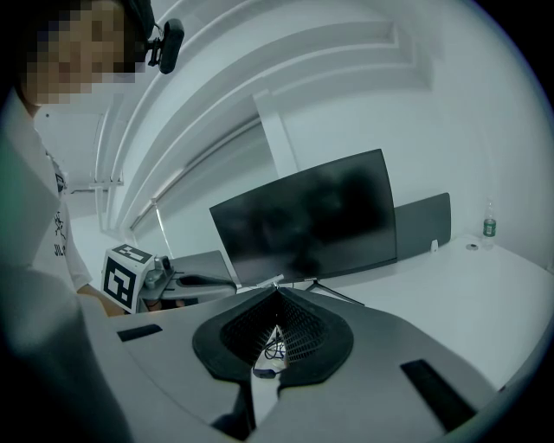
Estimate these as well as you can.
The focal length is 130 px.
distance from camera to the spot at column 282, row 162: 57 cm.
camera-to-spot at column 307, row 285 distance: 53 cm.
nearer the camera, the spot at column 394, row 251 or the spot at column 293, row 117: The spot at column 394, row 251.
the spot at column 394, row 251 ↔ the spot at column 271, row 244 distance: 41 cm.
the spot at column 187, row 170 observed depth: 101 cm.
